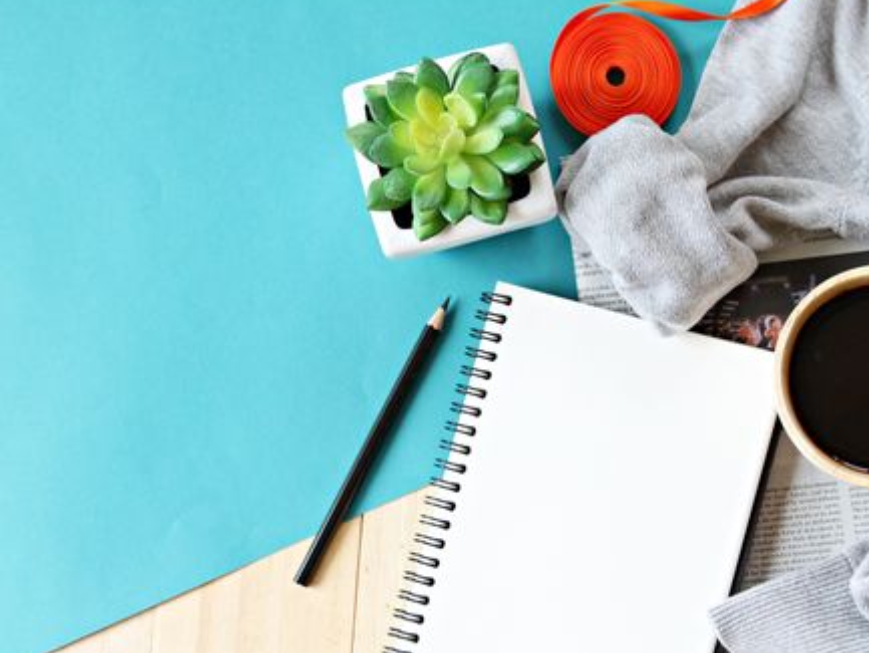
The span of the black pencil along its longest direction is 159 mm.
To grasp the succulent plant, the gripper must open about 79 mm.
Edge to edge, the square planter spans 90 mm.
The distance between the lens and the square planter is 721 mm.
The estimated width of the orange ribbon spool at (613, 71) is 64 mm.
